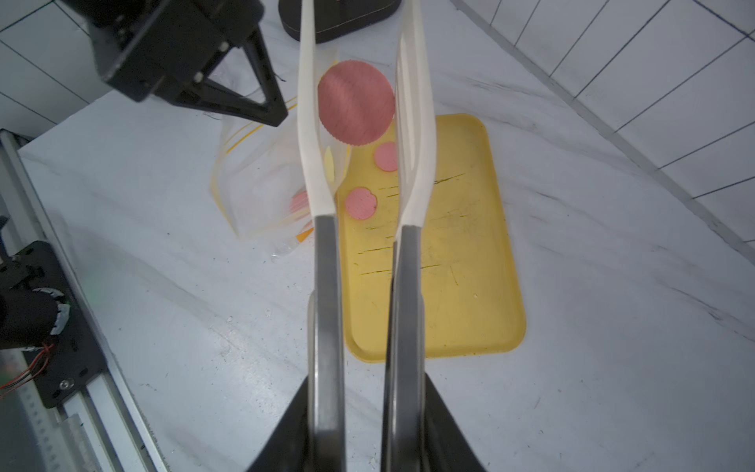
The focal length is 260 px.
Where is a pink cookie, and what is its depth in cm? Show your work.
Location: (360, 199)
Opposite edges: (350, 216), (371, 192)
Apparent size = √((371 - 350)² + (216 - 192)²) = 32 px
Real size ≈ 4.2 cm
Distance = focal length × real size / apparent size = 260 × 4.2 / 32 = 34.1 cm
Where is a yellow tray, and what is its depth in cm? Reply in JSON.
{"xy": [476, 321], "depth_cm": 32.7}
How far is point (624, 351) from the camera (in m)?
0.319
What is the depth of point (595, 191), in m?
0.370
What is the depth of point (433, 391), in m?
0.080
